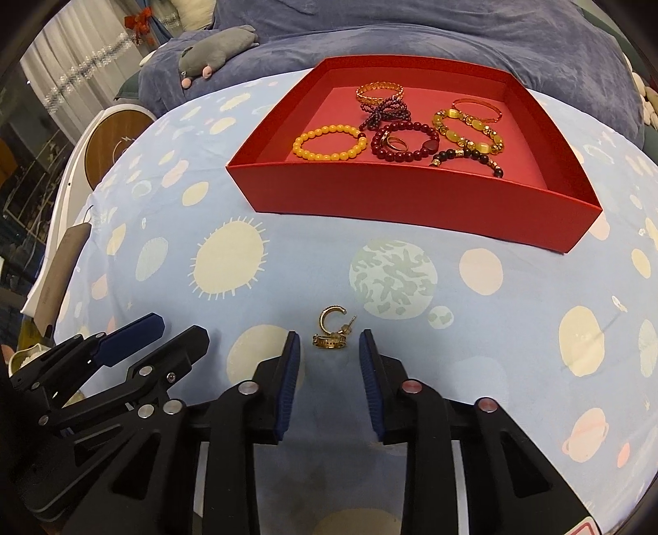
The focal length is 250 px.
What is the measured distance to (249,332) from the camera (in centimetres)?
14.7

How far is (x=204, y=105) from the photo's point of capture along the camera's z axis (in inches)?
15.26

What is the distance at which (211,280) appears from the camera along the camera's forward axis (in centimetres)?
17.0

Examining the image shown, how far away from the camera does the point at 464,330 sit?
0.122 m

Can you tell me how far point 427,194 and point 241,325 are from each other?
13.4cm

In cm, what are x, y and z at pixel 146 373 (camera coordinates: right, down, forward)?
(-7.9, 4.1, 8.3)

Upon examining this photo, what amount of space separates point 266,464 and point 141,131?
1.319 m

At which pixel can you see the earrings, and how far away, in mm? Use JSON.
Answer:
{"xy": [332, 331], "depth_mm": 137}

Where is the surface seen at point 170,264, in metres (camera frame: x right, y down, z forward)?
(-0.137, -0.011, 0.188)

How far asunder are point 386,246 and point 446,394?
93 mm

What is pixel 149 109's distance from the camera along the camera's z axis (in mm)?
789

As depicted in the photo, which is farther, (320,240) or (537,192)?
(320,240)

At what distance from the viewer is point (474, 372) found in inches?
4.35

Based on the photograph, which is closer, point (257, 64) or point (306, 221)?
point (306, 221)

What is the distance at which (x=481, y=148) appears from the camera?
0.562 ft

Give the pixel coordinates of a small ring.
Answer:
[395,143]

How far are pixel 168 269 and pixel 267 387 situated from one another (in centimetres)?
16.1

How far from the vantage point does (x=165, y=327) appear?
0.161 m

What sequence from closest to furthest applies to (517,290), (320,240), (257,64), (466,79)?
1. (517,290)
2. (320,240)
3. (466,79)
4. (257,64)
